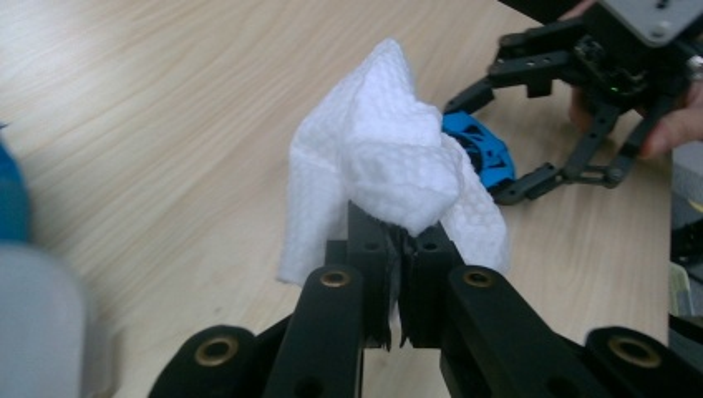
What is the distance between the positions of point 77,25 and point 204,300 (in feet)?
0.727

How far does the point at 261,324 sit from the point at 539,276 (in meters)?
0.171

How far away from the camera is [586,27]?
0.733ft

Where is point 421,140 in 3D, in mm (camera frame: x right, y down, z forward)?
(19, -16, 99)

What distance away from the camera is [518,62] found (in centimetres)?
24.5

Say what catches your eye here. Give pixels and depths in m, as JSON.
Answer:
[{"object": "table", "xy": [168, 125], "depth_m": 0.225}, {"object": "wipe", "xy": [390, 176], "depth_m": 0.089}]

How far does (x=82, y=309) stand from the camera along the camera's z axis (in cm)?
14.8

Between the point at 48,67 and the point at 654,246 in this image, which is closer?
the point at 48,67

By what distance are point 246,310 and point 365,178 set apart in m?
0.122

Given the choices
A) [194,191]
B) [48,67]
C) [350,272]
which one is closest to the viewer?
[350,272]

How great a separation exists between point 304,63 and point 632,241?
0.278 meters

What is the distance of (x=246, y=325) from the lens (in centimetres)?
17.6

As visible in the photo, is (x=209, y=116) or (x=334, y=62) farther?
(x=334, y=62)

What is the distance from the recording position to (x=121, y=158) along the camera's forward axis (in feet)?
0.679

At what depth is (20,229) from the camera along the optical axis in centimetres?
15.9

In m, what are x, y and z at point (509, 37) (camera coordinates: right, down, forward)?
(0.110, -0.113, 0.250)

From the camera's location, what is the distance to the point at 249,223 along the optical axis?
0.204 meters

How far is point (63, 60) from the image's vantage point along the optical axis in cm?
23.3
